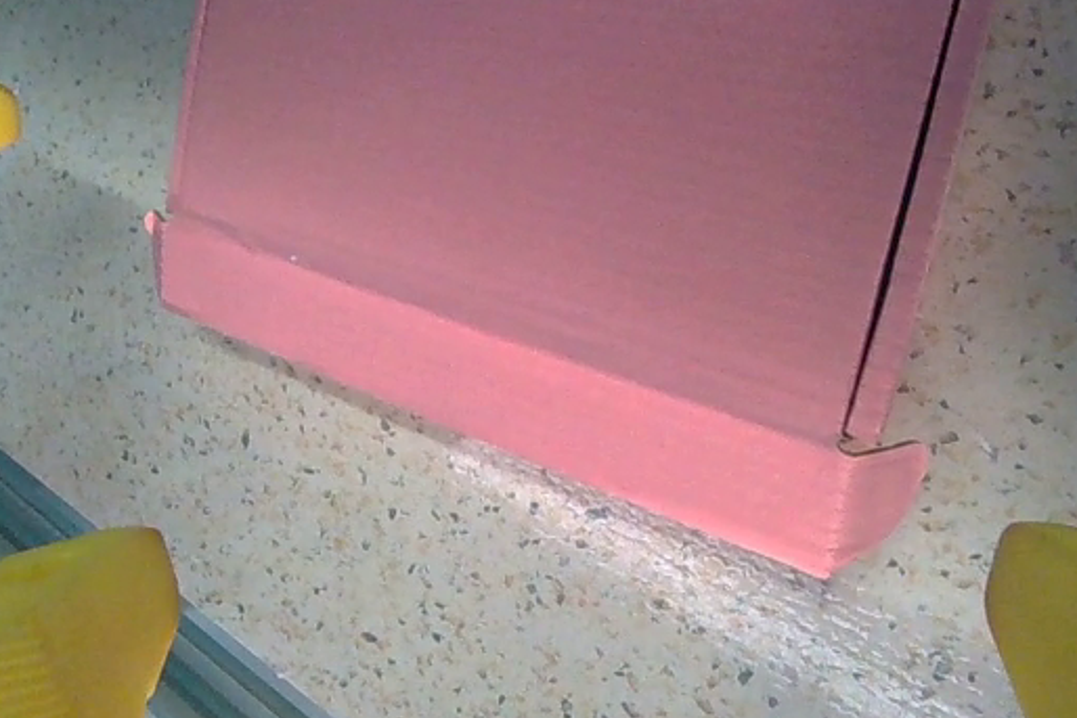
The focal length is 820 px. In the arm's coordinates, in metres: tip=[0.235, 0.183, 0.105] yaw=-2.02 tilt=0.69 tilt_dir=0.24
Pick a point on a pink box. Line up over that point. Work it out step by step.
Pink box: at (585, 51)
Spot straight below the gripper: (749, 463)
Offset right in the image ≈ -0.032 m
Offset up in the image ≈ 0.083 m
Image right, in the arm's axes = (cos(yaw), sin(yaw)) = (cos(-2.02), sin(-2.02)) = (-0.434, -0.901)
Image up, in the arm's axes = (-sin(yaw), cos(yaw)) = (0.901, -0.434)
Move = offset right * image right + offset up * image up = -0.032 * (-0.434, -0.901) + 0.083 * (0.901, -0.434) = (0.089, -0.007) m
New position = tip + move = (0.235, 0.183) + (0.089, -0.007) = (0.324, 0.176) m
Distance to move = sqrt(0.089^2 + (-0.007)^2) = 0.089 m
Lined up before moving (within 0.02 m)? 0.089 >= 0.02, so no
